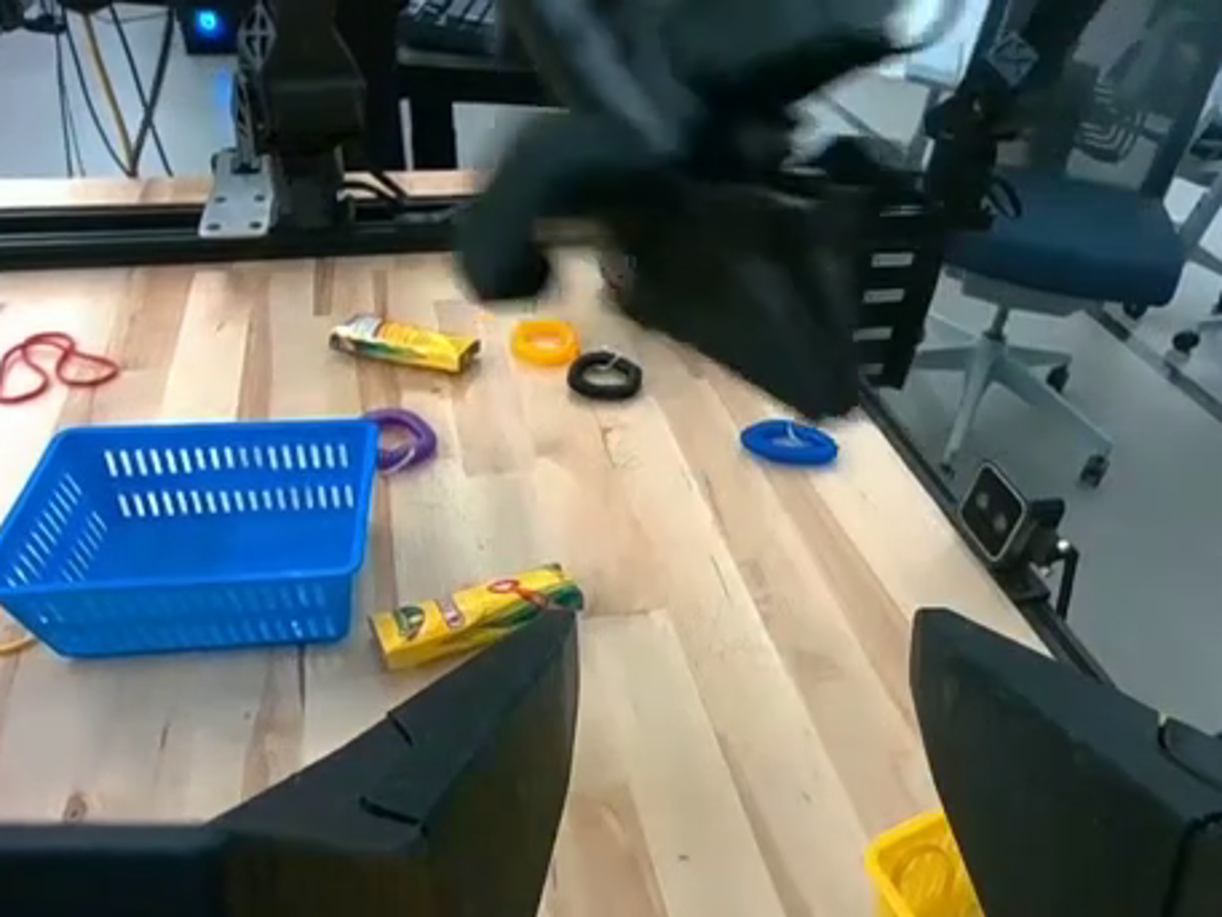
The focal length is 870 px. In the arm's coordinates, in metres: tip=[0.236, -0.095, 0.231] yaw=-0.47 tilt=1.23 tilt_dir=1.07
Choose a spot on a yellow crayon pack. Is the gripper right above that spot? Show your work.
Yellow crayon pack: at (431, 629)
Going straight down, the gripper lands: below the image
Offset right in the image ≈ -0.100 m
Offset up in the image ≈ 0.191 m
Image right, in the arm's axes = (cos(yaw), sin(yaw)) = (cos(-0.47), sin(-0.47)) = (0.892, -0.453)
Image up, in the arm's axes = (-sin(yaw), cos(yaw)) = (0.453, 0.892)
Move = offset right × image right + offset up × image up = -0.100 × (0.892, -0.453) + 0.191 × (0.453, 0.892) = (-0.003, 0.216) m
Goal = tip + move = (0.236, -0.095) + (-0.003, 0.216) = (0.233, 0.121) m
Length of the move = √((-0.003)² + 0.216²) = 0.216 m
Lined up (within 0.02 m)? 0.216 ≥ 0.02, so no
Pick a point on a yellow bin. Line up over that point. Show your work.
Yellow bin: at (918, 880)
Going straight down, the gripper lands: below the image
Offset right in the image ≈ 0.094 m
Offset up in the image ≈ 0.073 m
Image right, in the arm's axes = (cos(yaw), sin(yaw)) = (cos(-0.47), sin(-0.47)) = (0.892, -0.453)
Image up, in the arm's axes = (-sin(yaw), cos(yaw)) = (0.453, 0.892)
Move = offset right × image right + offset up × image up = 0.094 × (0.892, -0.453) + 0.073 × (0.453, 0.892) = (0.117, 0.023) m
Goal = tip + move = (0.236, -0.095) + (0.117, 0.023) = (0.353, -0.072) m
Length of the move = √(0.117² + 0.023²) = 0.119 m
Already lined up (within 0.02 m)? 0.119 ≥ 0.02, so no
